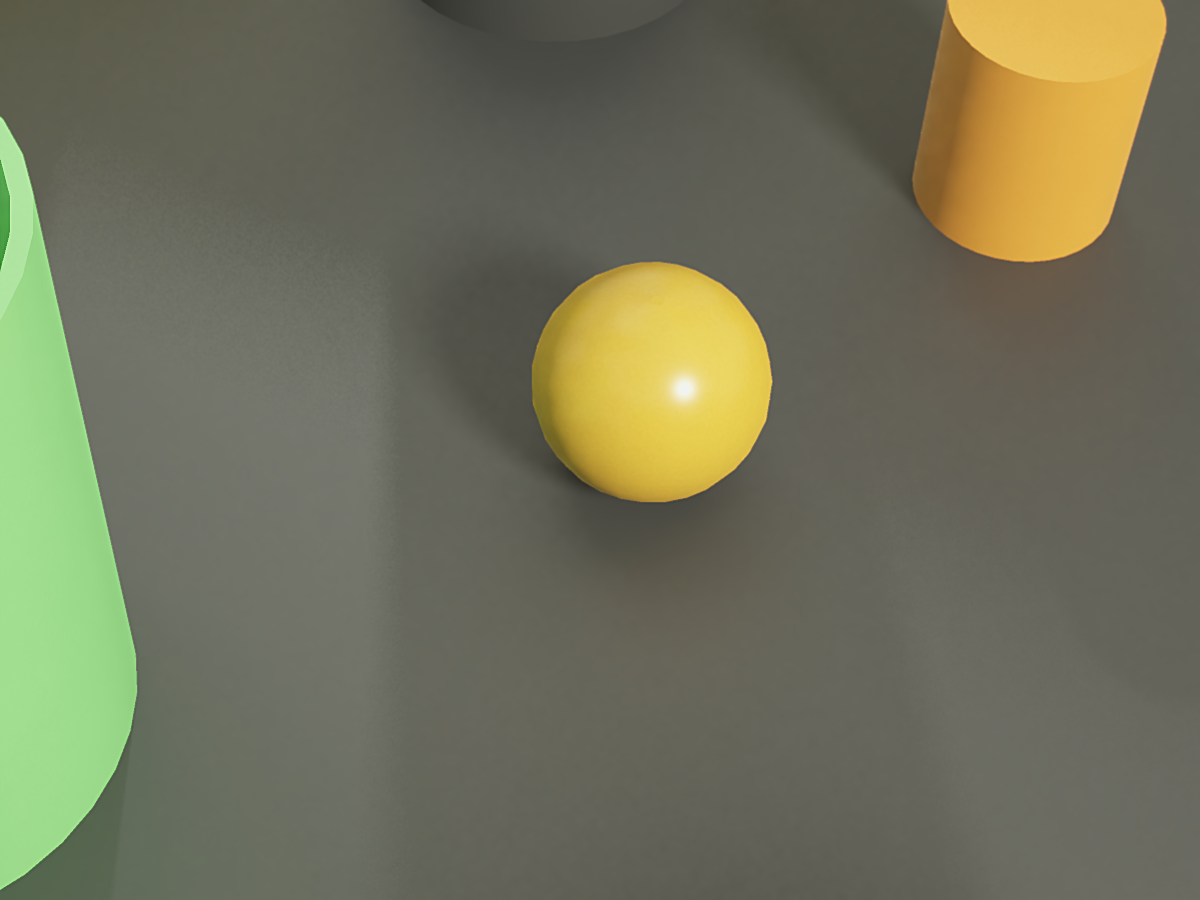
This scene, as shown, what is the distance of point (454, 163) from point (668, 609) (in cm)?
11.9

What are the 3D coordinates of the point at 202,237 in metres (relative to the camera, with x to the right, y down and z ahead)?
(-0.080, -0.043, 0.451)

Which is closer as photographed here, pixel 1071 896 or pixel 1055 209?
pixel 1071 896

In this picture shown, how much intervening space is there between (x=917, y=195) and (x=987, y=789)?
140mm

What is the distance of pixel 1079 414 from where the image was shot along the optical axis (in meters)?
0.430

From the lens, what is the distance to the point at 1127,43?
425 millimetres

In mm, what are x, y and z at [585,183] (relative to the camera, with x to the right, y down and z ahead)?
(-3, -55, 465)

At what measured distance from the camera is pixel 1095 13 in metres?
0.431

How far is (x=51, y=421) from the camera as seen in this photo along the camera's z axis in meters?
0.313

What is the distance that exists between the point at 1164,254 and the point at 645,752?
0.161 meters

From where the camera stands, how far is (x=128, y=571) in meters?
0.399

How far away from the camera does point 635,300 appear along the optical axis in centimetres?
38.7

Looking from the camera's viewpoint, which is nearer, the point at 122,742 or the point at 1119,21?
the point at 122,742

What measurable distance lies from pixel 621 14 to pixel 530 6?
0.067ft

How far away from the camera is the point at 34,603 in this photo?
1.062 feet

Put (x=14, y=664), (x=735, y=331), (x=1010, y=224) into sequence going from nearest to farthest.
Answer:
1. (x=14, y=664)
2. (x=735, y=331)
3. (x=1010, y=224)

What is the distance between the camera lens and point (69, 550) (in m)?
0.331
